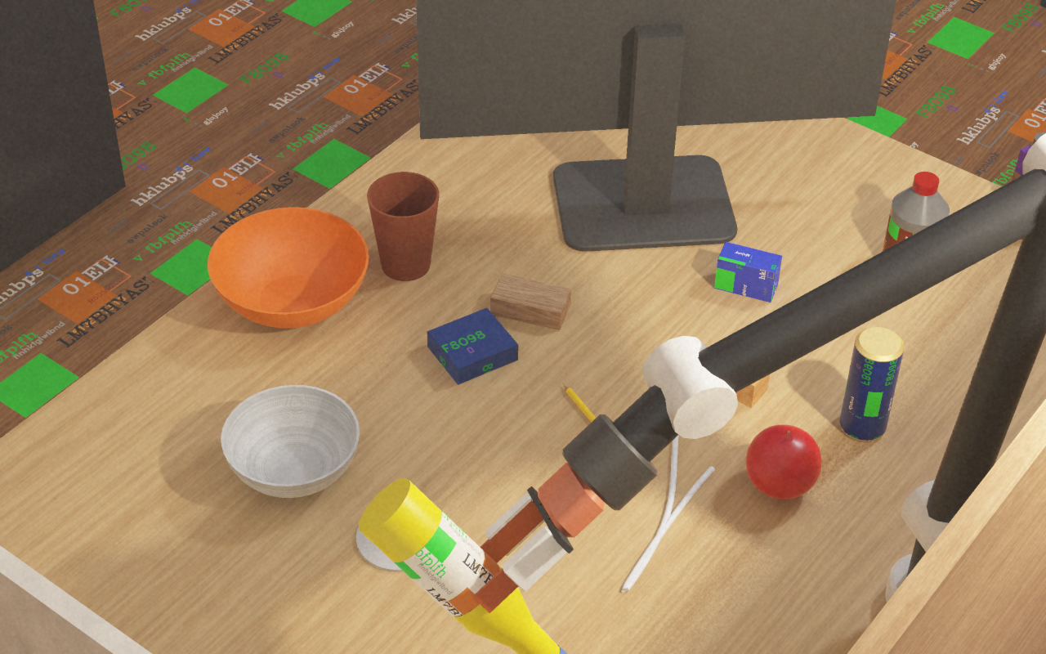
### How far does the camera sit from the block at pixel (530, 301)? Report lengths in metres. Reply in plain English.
The estimated depth of the block at pixel (530, 301) from the camera is 2.19 m.

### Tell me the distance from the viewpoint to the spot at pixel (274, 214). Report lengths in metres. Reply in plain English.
From where the picture was taken, the spot at pixel (274, 214) is about 2.25 m away.

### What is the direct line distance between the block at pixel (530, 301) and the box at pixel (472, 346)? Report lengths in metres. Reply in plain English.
The estimated distance from the box at pixel (472, 346) to the block at pixel (530, 301) is 0.10 m.

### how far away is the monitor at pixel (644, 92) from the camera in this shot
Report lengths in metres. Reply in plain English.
In camera coordinates, the monitor at pixel (644, 92) has a depth of 2.20 m.

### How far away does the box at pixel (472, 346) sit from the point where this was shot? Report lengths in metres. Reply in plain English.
In this image, the depth of the box at pixel (472, 346) is roughly 2.14 m.

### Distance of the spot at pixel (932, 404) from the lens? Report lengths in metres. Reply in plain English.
The z-distance from the camera to the spot at pixel (932, 404) is 2.12 m.

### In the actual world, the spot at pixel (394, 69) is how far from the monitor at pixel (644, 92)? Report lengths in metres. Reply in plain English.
A string stretched from the spot at pixel (394, 69) to the monitor at pixel (644, 92) would measure 1.67 m.

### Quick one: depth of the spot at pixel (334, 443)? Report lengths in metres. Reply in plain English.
From the lens, the spot at pixel (334, 443) is about 2.04 m away.

